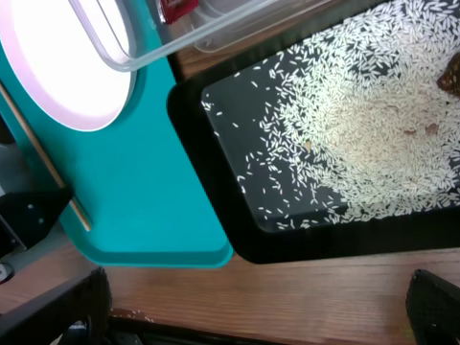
Input: how much distance between gripper fingers and the white plate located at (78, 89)
Answer in mm.
Output: 355 mm.
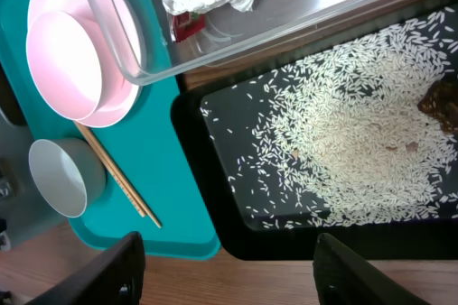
Input: how much distance between gripper fingers and the pink bowl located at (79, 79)
Answer in mm.
Output: 365 mm.
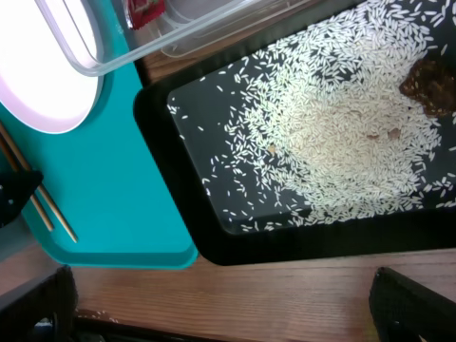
Input: how much distance between gripper fingers and the white plate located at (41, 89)
Answer in mm.
Output: 360 mm.
